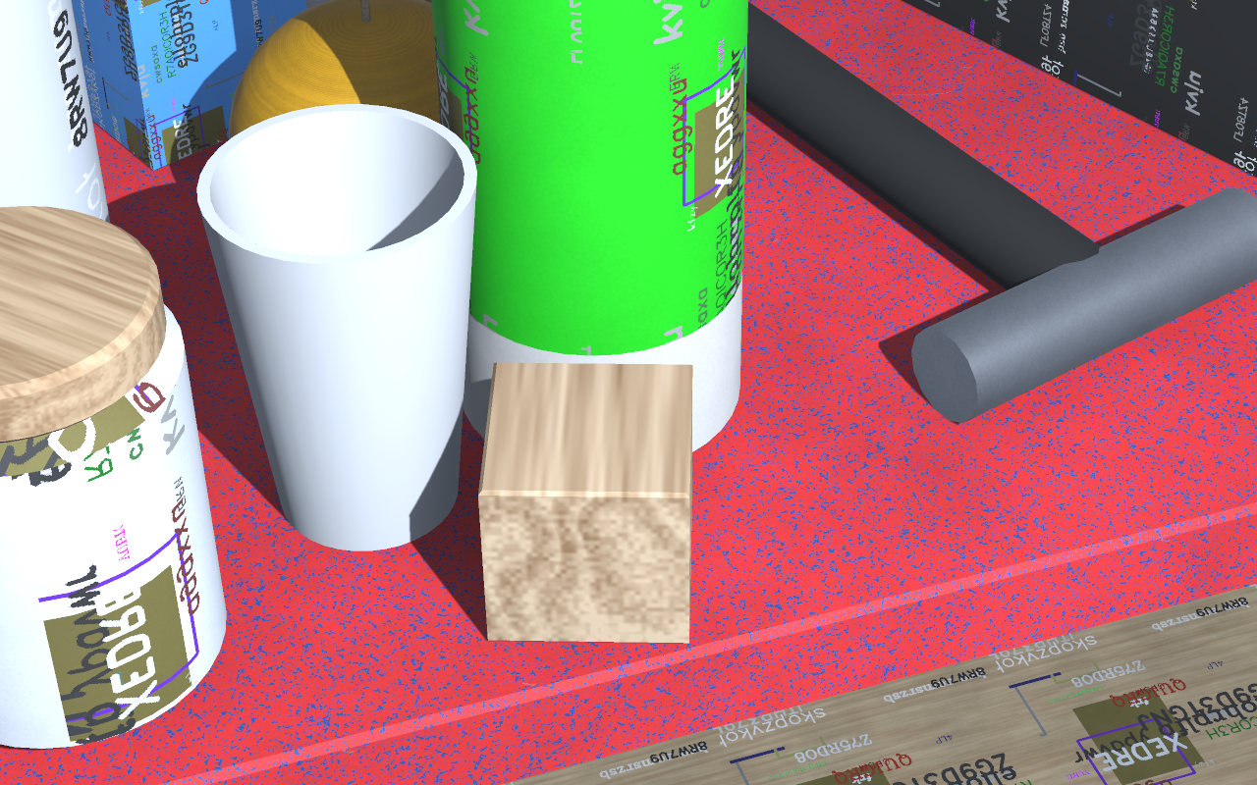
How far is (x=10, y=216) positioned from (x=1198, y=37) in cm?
36.4

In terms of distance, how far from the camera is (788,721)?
5.840ft

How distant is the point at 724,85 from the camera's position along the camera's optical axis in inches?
23.78

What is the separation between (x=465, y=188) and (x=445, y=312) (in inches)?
1.17

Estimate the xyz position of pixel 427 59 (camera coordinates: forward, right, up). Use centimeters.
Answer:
(68.3, -5.4, 9.0)

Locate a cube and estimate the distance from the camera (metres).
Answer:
(587, 502), 0.583 metres

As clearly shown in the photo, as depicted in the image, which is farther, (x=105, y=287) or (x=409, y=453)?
(x=409, y=453)

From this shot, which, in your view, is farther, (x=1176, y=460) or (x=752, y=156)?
(x=752, y=156)

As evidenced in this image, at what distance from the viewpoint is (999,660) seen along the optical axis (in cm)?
182.3

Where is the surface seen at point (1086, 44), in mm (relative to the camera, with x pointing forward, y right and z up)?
(787, 142, 108)

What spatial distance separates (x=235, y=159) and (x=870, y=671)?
0.20m

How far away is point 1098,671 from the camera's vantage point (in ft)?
5.95

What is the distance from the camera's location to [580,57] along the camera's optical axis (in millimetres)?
579

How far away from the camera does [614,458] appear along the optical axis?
591 mm

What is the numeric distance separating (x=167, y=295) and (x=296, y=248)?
0.10 meters

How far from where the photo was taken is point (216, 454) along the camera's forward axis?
668mm

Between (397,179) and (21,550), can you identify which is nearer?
(21,550)

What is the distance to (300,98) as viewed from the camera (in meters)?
0.68
